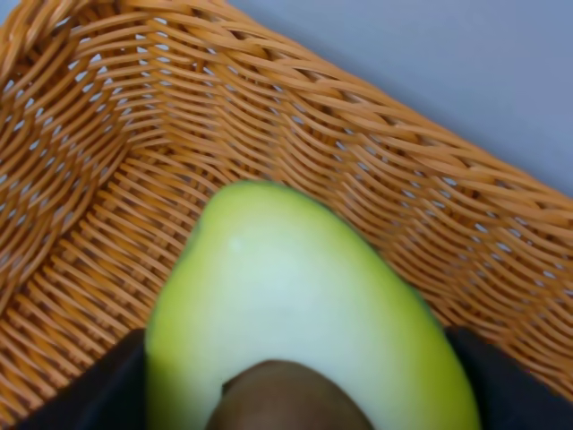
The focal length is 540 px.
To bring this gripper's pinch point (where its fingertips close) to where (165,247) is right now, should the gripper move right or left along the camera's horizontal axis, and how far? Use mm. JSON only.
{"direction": "left", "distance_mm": 50}

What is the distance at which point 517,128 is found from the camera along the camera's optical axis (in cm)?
16.9

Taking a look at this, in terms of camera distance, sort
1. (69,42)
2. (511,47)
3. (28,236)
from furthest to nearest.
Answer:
(28,236) → (69,42) → (511,47)

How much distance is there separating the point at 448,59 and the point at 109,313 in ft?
0.469

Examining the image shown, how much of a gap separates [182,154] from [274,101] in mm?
55

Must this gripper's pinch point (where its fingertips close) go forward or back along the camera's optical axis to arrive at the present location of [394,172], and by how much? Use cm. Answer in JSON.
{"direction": "forward", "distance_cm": 4.8}

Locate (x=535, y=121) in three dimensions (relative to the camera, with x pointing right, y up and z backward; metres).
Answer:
(0.075, 0.029, -0.164)

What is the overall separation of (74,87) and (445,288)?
0.143m

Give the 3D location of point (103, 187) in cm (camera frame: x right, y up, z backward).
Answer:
(-7.0, 1.2, -21.0)

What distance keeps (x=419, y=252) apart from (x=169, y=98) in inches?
4.08

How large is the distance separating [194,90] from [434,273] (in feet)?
0.342

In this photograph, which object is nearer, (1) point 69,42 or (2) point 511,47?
(2) point 511,47

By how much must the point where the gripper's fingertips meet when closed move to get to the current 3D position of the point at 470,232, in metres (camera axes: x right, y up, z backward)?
(0.053, 0.027, -0.048)

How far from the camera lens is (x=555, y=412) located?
3.73 inches

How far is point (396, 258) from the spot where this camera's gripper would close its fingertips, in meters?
0.082

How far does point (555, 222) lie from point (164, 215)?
0.441 feet

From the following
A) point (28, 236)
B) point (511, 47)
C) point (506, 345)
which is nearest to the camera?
point (506, 345)

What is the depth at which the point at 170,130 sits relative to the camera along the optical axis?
8.13 inches

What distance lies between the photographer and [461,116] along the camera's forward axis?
17.8cm

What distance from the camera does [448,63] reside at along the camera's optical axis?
0.538 ft

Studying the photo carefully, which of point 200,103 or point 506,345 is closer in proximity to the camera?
point 506,345

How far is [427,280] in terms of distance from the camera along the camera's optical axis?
190 mm

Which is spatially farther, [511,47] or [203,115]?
[203,115]

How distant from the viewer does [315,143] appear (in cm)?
17.5

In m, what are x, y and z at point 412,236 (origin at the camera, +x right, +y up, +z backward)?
(0.043, -0.006, -0.182)

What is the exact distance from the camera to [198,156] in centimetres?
21.1

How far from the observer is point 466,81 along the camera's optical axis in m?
0.166
